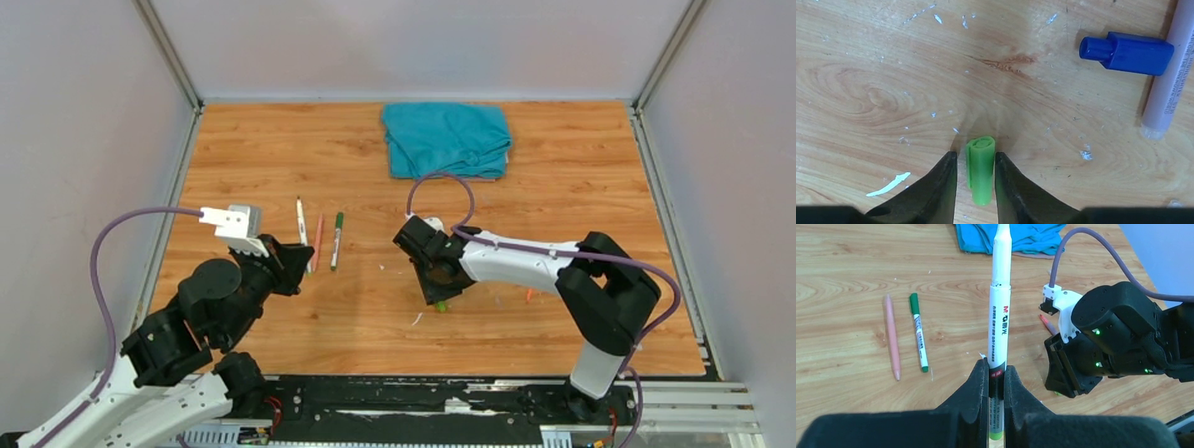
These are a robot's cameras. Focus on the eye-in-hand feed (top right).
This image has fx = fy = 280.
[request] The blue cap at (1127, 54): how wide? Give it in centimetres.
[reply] I'd estimate 1.4 centimetres.
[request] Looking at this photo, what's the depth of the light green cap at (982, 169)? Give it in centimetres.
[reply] Depth: 14.7 centimetres.
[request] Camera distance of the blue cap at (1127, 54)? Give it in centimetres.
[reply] I'd say 10.9 centimetres.
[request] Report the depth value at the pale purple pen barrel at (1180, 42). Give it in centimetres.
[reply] I'd say 10.8 centimetres.
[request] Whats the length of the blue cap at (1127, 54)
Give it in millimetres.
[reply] It measures roughly 35 millimetres.
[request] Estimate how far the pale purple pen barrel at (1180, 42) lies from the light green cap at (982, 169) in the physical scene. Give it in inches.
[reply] Approximately 4.0 inches.
